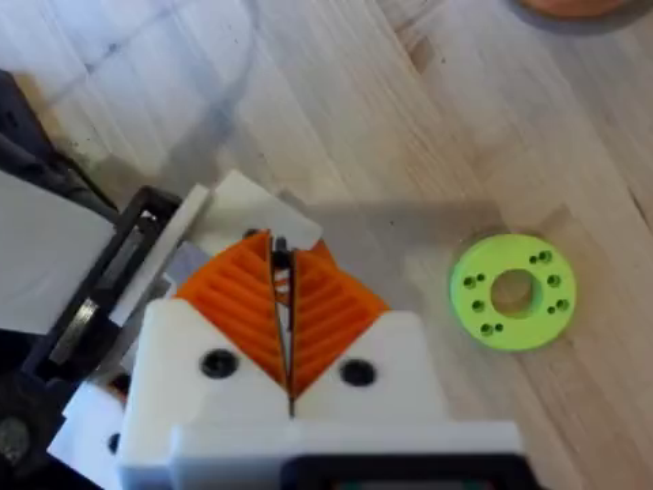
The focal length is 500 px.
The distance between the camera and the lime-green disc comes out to 39 cm.
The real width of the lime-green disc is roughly 9 cm.
